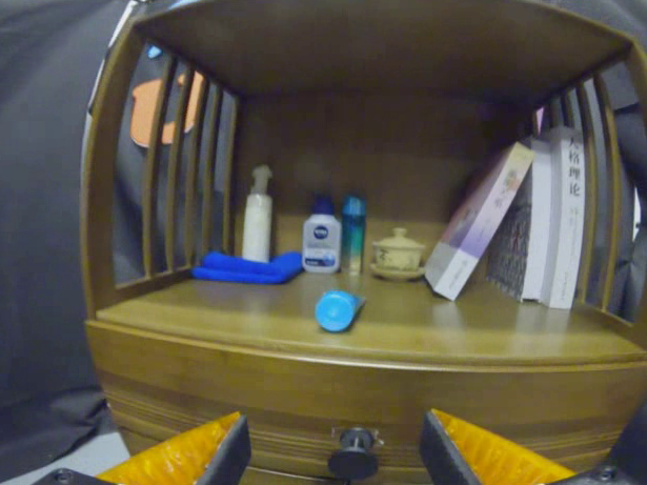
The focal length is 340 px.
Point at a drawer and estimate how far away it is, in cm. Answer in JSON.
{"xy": [373, 402], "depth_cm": 24.0}
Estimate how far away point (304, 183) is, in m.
0.567
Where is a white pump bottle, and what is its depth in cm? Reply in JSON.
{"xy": [258, 215], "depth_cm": 54.4}
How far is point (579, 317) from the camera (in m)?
0.337
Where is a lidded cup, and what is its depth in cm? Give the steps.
Position in the image: (399, 253)
Opposite edges: (372, 252), (423, 255)
Apparent size = √((423 - 372)² + (255 - 252)²) = 51 px
True size ≈ 7.8 cm
Depth = focal length × true size / apparent size = 340 × 7.8 / 51 = 52.0 cm
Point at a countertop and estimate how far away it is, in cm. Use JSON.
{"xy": [500, 323], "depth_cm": 31.7}
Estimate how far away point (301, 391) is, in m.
0.246
